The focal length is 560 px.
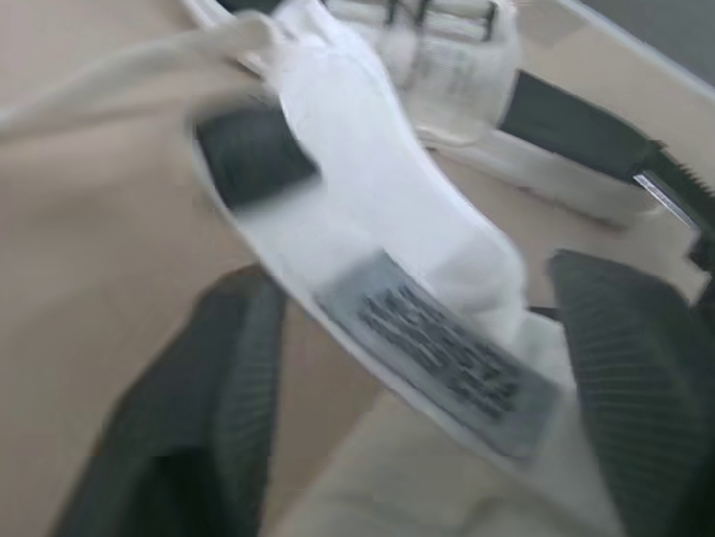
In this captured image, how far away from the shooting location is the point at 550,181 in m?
0.263

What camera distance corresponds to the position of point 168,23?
0.229 m

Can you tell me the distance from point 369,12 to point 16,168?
14.5cm

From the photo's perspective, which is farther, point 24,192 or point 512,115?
point 512,115

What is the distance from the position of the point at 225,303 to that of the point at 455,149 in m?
0.198

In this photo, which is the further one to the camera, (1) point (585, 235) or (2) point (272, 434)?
(1) point (585, 235)

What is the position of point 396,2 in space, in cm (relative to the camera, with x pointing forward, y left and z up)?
(22.3, -1.6, 10.9)

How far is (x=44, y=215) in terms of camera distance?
139mm

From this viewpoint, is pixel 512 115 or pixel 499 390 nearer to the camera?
pixel 499 390

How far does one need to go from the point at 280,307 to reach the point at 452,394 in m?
0.029

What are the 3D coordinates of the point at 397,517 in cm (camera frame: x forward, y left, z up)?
(9.1, -0.7, -4.0)

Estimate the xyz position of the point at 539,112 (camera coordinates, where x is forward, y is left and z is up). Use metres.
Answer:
(0.271, -0.090, 0.078)

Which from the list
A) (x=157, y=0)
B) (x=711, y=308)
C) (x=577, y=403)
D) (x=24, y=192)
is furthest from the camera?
(x=157, y=0)

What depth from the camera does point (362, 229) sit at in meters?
0.110

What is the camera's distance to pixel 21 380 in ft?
0.363

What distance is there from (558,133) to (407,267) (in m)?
0.196

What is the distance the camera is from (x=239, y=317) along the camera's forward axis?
0.076 m

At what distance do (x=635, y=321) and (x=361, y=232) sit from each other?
0.053m

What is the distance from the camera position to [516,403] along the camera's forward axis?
8.2cm

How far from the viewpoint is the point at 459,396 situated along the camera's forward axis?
84 mm

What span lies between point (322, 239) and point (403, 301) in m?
0.020

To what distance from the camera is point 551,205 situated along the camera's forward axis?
27.0 centimetres

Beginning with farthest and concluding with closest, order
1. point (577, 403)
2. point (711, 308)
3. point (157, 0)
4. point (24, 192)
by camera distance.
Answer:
point (157, 0), point (711, 308), point (24, 192), point (577, 403)
